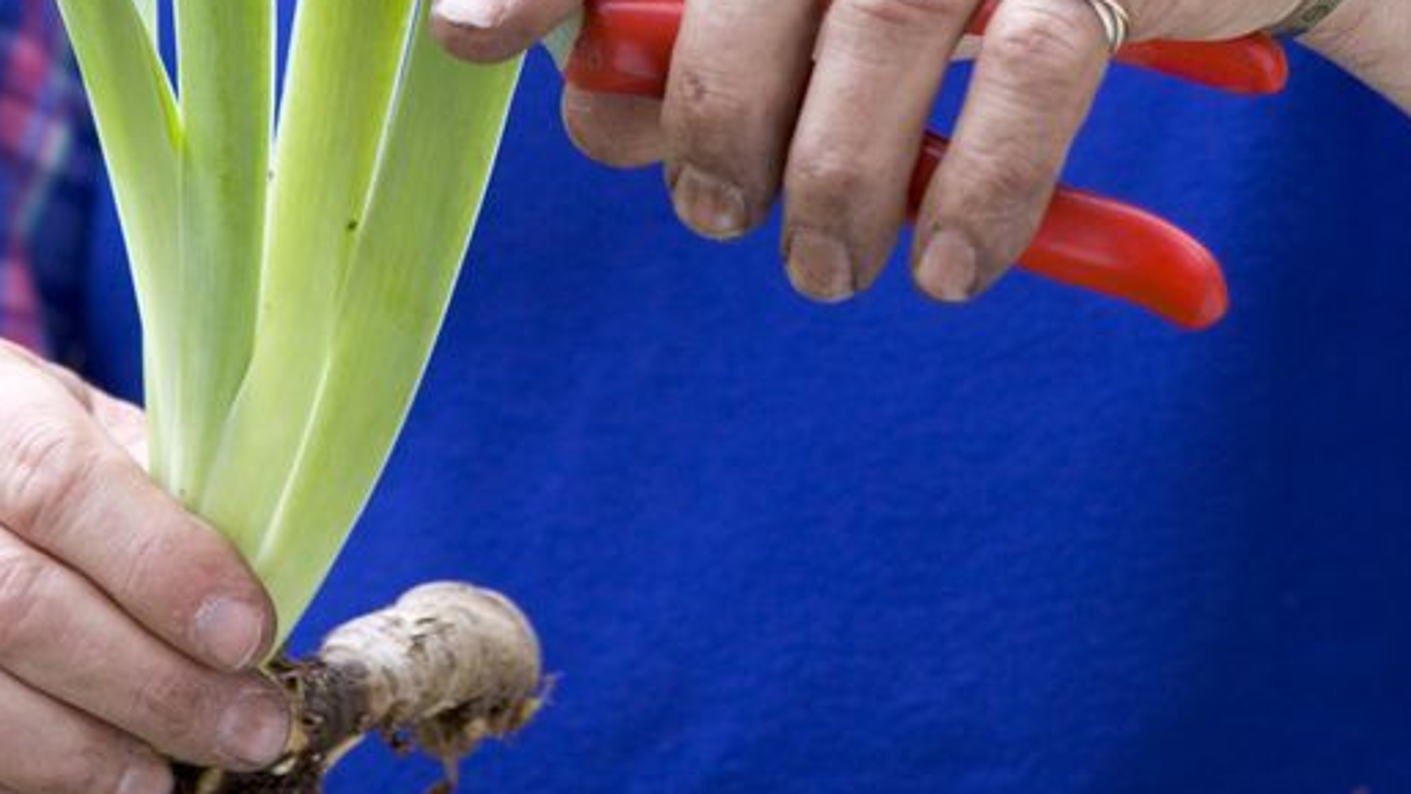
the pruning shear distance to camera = 651 mm
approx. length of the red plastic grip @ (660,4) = 118 mm
